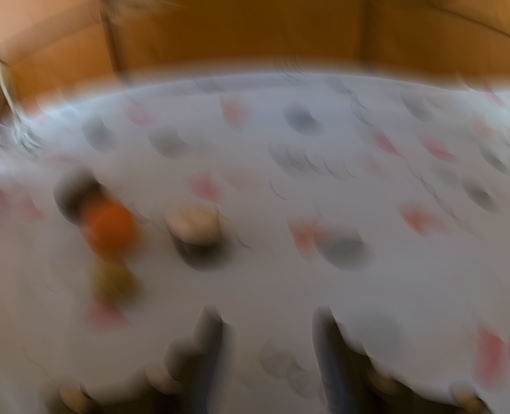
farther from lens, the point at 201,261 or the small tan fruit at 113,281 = point at 201,261
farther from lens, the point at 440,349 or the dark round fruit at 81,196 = dark round fruit at 81,196
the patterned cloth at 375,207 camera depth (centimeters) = 21
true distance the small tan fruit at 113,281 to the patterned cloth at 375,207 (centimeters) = 19
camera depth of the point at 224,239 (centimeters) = 18
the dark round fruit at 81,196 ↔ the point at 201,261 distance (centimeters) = 12
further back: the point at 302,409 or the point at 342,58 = point at 342,58
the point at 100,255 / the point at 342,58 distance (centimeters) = 43
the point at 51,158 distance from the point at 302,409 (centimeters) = 36
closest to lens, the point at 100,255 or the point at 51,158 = point at 100,255
